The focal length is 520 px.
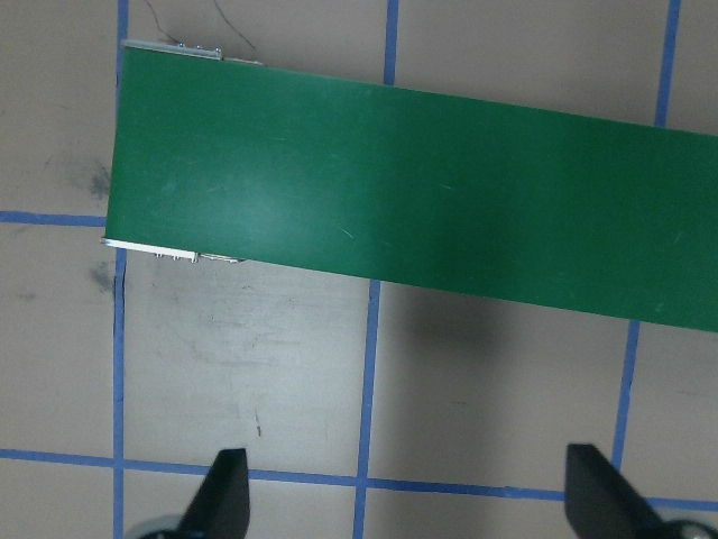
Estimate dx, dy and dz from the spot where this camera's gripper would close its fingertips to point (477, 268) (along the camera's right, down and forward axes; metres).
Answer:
(0.078, -0.058, 0.252)

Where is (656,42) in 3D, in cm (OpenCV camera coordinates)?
(25.6, -19.8, 45.2)

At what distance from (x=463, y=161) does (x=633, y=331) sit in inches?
9.28

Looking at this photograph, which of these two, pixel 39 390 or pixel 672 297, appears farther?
pixel 39 390

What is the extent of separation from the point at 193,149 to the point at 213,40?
0.125 m

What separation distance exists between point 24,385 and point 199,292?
20.0 centimetres

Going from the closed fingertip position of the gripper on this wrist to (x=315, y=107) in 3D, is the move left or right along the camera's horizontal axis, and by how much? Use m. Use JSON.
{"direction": "left", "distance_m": 0.049}

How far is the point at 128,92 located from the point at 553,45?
359 mm

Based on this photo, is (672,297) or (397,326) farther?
(397,326)

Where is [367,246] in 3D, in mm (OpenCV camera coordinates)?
(3, -18, 413)

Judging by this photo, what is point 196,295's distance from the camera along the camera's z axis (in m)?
0.491

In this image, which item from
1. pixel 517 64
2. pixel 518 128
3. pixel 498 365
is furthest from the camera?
pixel 498 365

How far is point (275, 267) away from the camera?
486 millimetres

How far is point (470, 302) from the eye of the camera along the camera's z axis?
48.3 cm

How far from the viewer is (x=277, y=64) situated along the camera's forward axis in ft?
1.526

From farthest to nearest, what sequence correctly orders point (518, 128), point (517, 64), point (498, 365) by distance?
point (498, 365), point (517, 64), point (518, 128)

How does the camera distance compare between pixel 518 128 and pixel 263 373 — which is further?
pixel 263 373

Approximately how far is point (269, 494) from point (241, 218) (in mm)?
280

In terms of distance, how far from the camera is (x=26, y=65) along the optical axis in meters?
0.473

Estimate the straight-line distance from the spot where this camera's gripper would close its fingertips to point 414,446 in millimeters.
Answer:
360

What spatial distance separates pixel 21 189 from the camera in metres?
0.485

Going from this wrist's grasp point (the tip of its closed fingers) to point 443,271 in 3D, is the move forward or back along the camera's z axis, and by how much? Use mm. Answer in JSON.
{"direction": "forward", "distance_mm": 253}

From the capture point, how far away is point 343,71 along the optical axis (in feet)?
1.522

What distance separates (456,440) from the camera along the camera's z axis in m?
0.498

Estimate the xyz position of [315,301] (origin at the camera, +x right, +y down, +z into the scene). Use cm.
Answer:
(-4.5, 3.1, 48.8)

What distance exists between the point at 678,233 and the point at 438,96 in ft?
0.709

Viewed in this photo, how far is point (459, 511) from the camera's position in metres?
0.506
